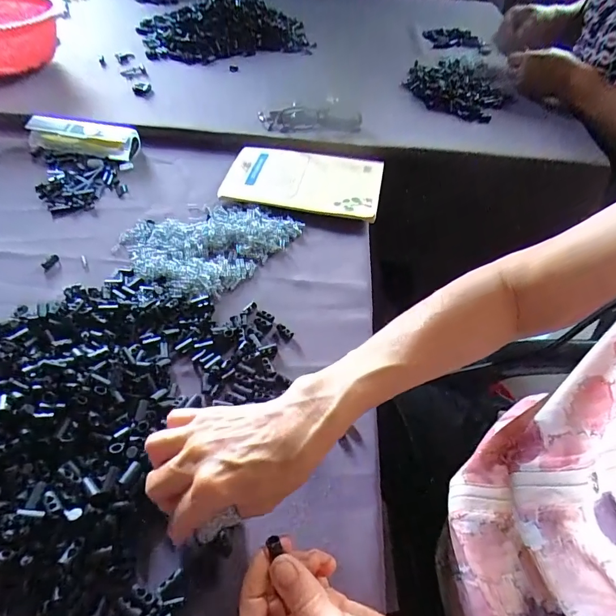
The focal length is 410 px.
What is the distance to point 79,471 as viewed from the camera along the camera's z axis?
0.302 meters

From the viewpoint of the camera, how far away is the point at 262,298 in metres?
0.441

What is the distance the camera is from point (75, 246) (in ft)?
1.587

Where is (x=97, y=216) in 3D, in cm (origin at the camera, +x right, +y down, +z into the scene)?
(-26.9, -11.7, 52.4)

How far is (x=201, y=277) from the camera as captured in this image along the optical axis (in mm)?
446

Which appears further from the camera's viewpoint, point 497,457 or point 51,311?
point 51,311

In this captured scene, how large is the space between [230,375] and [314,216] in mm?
248

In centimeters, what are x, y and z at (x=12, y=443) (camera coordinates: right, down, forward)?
(-21.6, 9.9, 30.1)

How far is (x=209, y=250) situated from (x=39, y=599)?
34.0 cm

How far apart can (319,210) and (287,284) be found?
128mm

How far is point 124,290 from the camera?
44.0 centimetres

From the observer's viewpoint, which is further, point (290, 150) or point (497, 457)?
point (290, 150)

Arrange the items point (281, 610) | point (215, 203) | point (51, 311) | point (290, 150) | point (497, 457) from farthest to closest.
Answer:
point (290, 150) > point (215, 203) > point (51, 311) > point (497, 457) > point (281, 610)

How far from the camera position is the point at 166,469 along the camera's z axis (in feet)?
0.868

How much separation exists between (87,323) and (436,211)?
545mm

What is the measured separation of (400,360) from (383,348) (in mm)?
17

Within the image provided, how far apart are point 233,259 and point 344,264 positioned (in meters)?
0.130

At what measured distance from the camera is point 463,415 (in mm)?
460

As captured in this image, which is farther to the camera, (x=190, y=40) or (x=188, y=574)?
(x=190, y=40)

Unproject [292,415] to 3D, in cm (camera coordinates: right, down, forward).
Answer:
(-1.0, 7.0, 27.0)

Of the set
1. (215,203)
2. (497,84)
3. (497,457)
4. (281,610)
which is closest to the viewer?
(281,610)

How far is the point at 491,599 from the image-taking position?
0.289 metres

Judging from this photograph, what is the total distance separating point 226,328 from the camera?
40.9 centimetres
